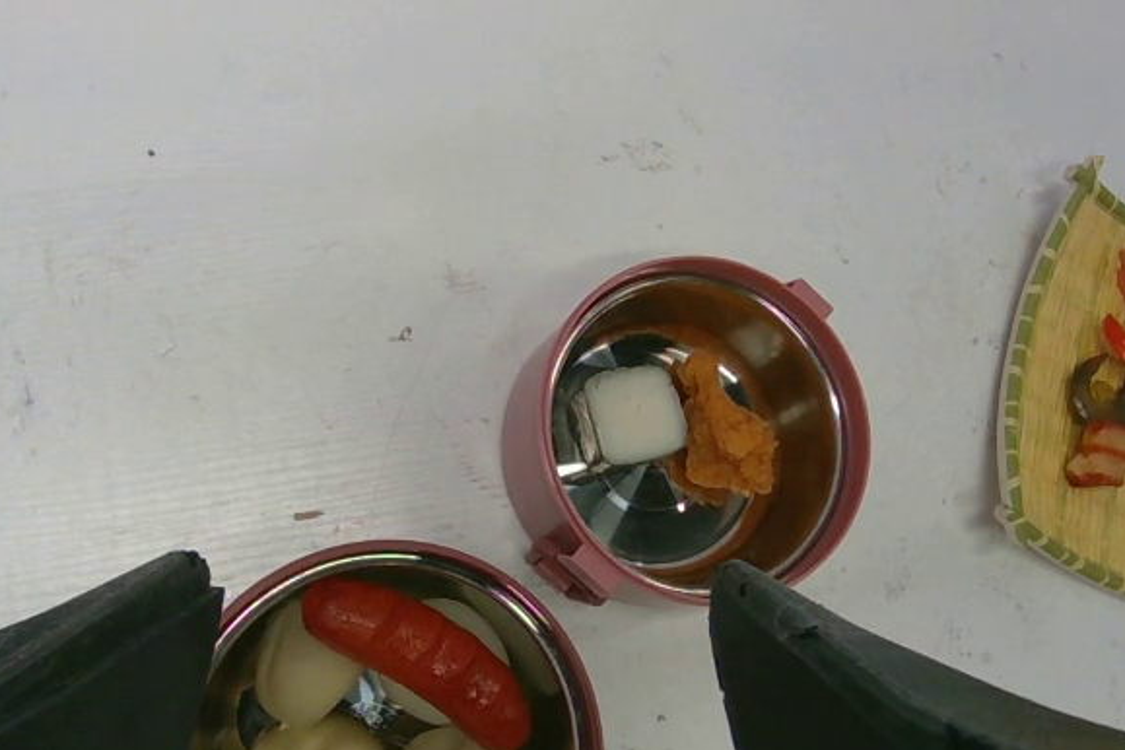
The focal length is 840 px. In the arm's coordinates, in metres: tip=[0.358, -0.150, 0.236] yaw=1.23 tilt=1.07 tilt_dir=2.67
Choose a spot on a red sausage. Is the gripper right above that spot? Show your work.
Red sausage: pixel (368, 620)
Spot straight below the gripper: (381, 596)
Error right in the image ≈ -0.003 m
Error up in the image ≈ -0.009 m
Image right, in the arm's axes = (cos(yaw), sin(yaw)) = (cos(1.23), sin(1.23)) = (0.334, 0.942)
Image up, in the arm's axes = (-sin(yaw), cos(yaw)) = (-0.942, 0.334)
Move = error right × image right + error up × image up = -0.003 × (0.334, 0.942) + (-0.009) × (-0.942, 0.334) = (0.007, -0.006) m
New position = tip + move = (0.358, -0.150) + (0.007, -0.006) = (0.365, -0.156) m
Distance to move = √(0.007² + (-0.006)²) = 0.009 m
Lined up (within 0.02 m)? 0.009 < 0.02, so yes
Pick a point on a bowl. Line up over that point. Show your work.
Bowl: pixel (723, 315)
Spot straight below the gripper: (381, 596)
Error right in the image ≈ 0.152 m
Error up in the image ≈ 0.127 m
Image right, in the arm's axes = (cos(yaw), sin(yaw)) = (cos(1.23), sin(1.23)) = (0.334, 0.942)
Image up, in the arm's axes = (-sin(yaw), cos(yaw)) = (-0.942, 0.334)
Move = error right × image right + error up × image up = 0.152 × (0.334, 0.942) + 0.127 × (-0.942, 0.334) = (-0.069, 0.186) m
New position = tip + move = (0.358, -0.150) + (-0.069, 0.186) = (0.289, 0.036) m
Distance to move = √((-0.069)² + 0.186²) = 0.198 m
Already lined up (within 0.02 m)? 0.198 ≥ 0.02, so no
